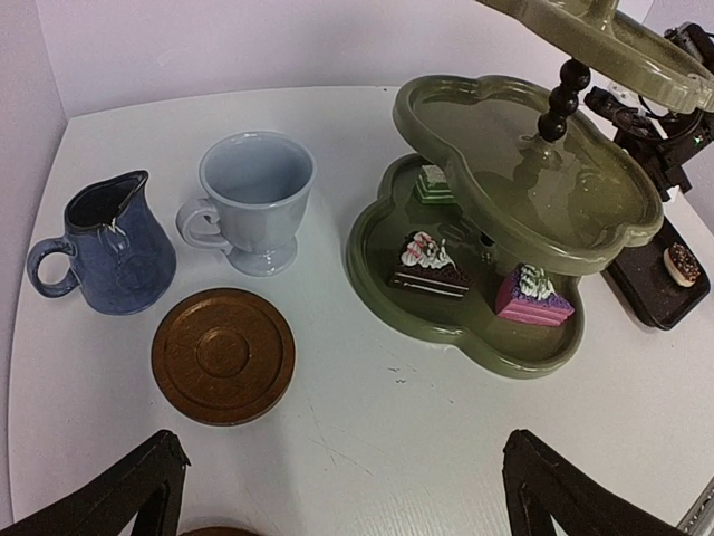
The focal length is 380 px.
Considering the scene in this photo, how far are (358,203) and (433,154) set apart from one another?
0.521ft

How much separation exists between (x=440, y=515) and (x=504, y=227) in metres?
0.202

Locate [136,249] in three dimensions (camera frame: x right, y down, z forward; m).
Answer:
(-0.160, -0.009, 0.260)

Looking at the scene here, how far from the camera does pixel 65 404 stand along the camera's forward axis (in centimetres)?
22.2

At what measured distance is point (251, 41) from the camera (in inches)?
18.21

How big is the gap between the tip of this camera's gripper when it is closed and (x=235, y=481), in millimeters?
176

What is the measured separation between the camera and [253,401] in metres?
0.250

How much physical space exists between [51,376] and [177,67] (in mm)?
427

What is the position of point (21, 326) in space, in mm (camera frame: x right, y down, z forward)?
(-288, 58, 248)

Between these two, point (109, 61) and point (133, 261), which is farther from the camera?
point (109, 61)

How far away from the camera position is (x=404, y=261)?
317 mm

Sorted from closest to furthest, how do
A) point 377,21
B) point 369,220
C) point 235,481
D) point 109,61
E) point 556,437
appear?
1. point 235,481
2. point 556,437
3. point 369,220
4. point 109,61
5. point 377,21

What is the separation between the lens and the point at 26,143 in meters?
0.308

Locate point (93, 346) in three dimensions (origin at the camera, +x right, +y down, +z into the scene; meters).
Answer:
(-0.205, 0.069, 0.255)

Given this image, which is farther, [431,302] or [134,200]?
[431,302]

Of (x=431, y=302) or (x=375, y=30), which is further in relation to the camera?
(x=375, y=30)

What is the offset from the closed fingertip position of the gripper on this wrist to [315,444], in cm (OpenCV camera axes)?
(-2.2, 7.6, 15.2)

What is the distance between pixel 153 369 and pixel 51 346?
0.104 m

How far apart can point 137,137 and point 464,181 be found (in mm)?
401

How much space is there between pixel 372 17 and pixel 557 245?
460mm

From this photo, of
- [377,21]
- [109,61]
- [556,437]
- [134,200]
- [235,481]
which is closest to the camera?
[235,481]

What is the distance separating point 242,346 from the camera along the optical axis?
0.899 ft

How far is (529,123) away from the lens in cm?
30.6

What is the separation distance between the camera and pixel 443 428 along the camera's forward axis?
0.265 m

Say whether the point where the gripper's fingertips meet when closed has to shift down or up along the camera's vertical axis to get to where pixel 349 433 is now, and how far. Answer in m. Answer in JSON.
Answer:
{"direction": "down", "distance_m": 0.071}

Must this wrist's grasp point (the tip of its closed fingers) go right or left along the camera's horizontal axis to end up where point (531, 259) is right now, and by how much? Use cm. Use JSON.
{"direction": "right", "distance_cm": 10.8}

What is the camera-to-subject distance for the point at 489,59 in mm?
599
